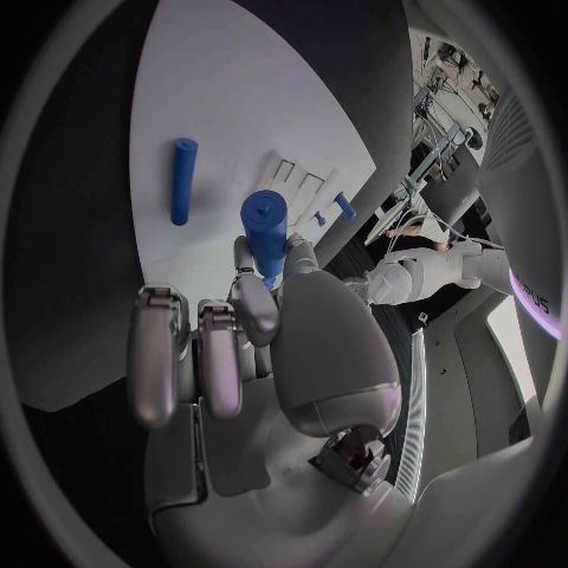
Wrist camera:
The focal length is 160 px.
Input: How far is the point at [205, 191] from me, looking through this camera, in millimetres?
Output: 115mm.
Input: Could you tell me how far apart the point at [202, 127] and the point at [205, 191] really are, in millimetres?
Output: 45mm.
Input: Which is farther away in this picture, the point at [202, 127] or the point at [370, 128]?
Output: The point at [370, 128].
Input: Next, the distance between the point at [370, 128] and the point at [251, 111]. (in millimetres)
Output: 199mm.
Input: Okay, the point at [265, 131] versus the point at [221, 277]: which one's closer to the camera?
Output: The point at [265, 131].
